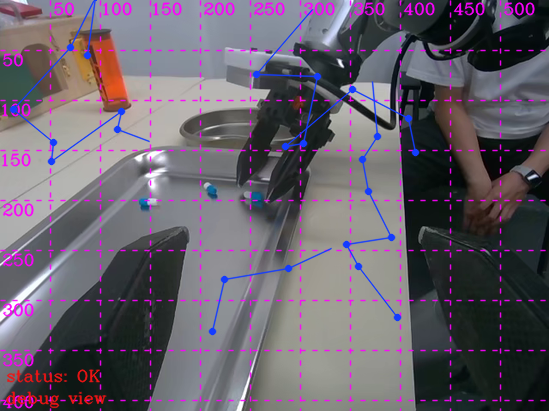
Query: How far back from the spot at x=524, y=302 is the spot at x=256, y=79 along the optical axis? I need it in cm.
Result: Something like 19.1 cm.
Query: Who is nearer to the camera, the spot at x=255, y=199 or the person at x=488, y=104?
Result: The spot at x=255, y=199 sits closer.
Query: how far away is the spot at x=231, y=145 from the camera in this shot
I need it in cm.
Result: The depth is 40.2 cm.
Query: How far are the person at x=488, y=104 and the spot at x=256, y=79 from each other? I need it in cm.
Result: Estimated: 83.8 cm.
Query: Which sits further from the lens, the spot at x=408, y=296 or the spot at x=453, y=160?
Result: It would be the spot at x=453, y=160.
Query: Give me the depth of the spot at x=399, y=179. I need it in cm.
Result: The camera is 36.1 cm from the spot at x=399, y=179.
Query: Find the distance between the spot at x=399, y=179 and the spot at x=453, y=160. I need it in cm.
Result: About 65.5 cm.
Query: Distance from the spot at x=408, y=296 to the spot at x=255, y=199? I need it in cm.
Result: I'd say 16.2 cm.
